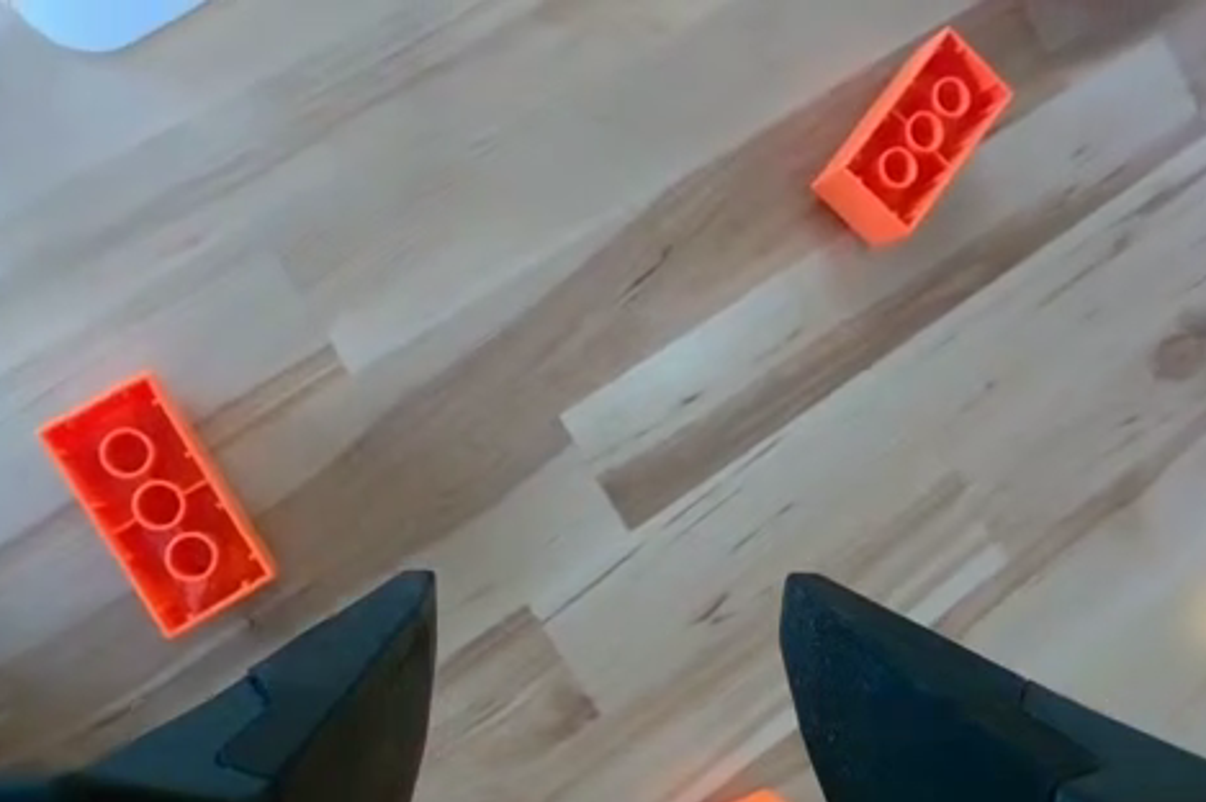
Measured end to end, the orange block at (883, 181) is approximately 7.1 centimetres.
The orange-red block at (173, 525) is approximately 3.3 centimetres in width.
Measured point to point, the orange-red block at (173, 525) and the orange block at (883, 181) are 23.9 centimetres apart.
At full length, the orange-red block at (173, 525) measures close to 6.4 centimetres.
